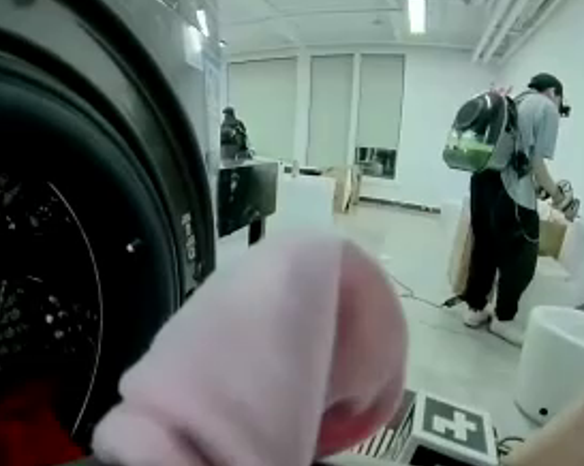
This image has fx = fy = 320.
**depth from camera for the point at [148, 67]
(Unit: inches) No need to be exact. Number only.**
7

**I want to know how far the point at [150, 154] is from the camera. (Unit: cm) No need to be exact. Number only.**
22

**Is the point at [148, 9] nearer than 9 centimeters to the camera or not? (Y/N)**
N

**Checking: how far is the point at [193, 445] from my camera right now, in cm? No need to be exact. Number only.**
7

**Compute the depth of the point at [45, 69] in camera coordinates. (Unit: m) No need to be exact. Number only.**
0.12

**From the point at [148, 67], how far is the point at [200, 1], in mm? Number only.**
118

